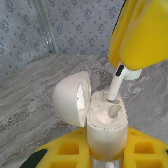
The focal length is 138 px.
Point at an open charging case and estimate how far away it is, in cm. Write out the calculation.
Position in the image: (106, 122)
Opposite edges: (66, 77), (124, 146)
Apparent size = √((124 - 66)² + (146 - 77)²) = 90 px
Real size ≈ 4.6 cm
Depth = focal length · real size / apparent size = 138 · 4.6 / 90 = 7.1 cm
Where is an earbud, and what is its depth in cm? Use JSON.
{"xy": [115, 85], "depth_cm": 8.4}
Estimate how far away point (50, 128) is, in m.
0.309
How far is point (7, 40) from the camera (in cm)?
55.1
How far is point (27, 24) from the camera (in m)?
0.632
